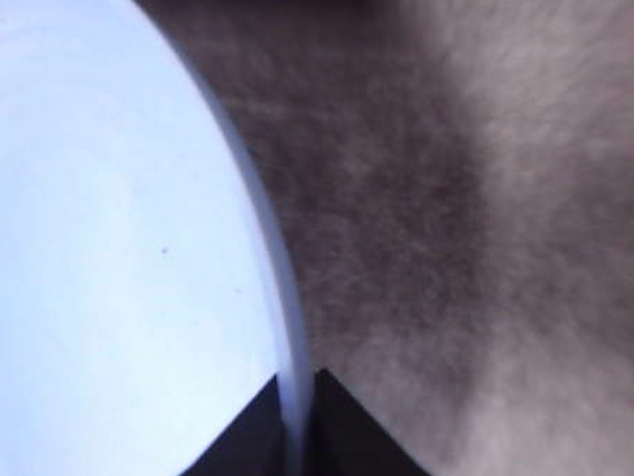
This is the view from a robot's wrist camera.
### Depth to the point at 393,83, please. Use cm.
14.4 cm

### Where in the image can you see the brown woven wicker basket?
not found

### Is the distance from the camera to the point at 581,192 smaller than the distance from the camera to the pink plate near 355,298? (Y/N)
can't see any pink plate

